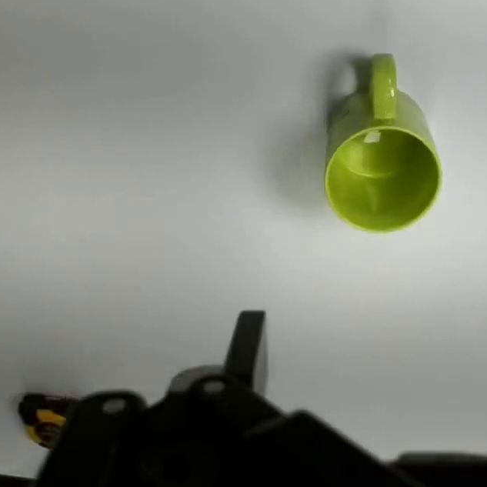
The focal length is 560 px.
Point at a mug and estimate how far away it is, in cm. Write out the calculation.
Position in the image: (381, 181)
Edge pixels: (358, 59), (393, 231)
Size in the image = sqrt((393 - 358)^2 + (231 - 59)^2) = 176 px
Physical size ≈ 14.3 cm
Distance from the camera = focal length * physical size / size in the image = 560 * 14.3 / 176 = 45.5 cm
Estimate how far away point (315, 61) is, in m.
0.457
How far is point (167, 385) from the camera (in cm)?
67.9
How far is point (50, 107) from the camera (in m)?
0.485
